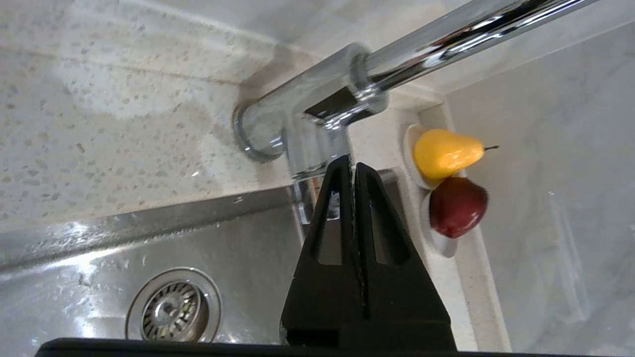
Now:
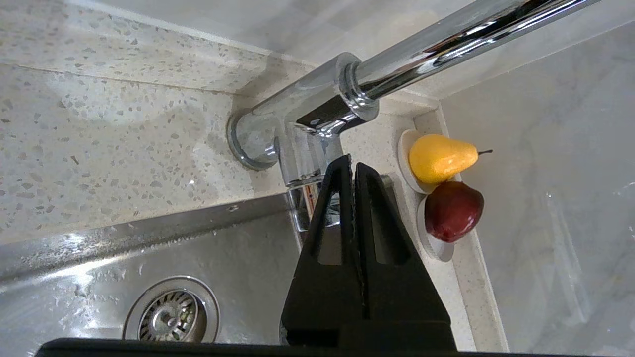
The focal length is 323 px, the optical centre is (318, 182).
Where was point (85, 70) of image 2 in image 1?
[91, 56]
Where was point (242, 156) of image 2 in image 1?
[248, 148]
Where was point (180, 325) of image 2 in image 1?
[183, 316]
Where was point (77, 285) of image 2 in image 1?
[81, 275]
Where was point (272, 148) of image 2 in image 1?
[278, 140]
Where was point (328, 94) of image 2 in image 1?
[335, 86]
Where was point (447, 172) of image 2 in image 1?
[452, 167]
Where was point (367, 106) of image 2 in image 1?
[376, 98]
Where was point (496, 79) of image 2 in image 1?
[504, 74]
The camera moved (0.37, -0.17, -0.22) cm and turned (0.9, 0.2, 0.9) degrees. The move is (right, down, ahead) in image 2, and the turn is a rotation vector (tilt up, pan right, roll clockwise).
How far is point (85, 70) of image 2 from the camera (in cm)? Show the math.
Same point in image 1: (91, 56)
Lens distortion: small
Corrected for the turn = (91, 56) rotated by (-0.9, -0.2, -0.9) degrees = (89, 65)
Disparity in y = 65 - 70 = -5 px, too small to triangulate
Depth by eye ≈ 18.4 cm
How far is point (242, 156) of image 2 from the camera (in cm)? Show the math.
Same point in image 1: (248, 148)
Lens distortion: small
Corrected for the turn = (248, 148) rotated by (-0.9, -0.2, -0.9) degrees = (246, 154)
Disparity in x = 246 - 242 = 4 px, too small to triangulate
Depth by eye ≈ 26.2 cm
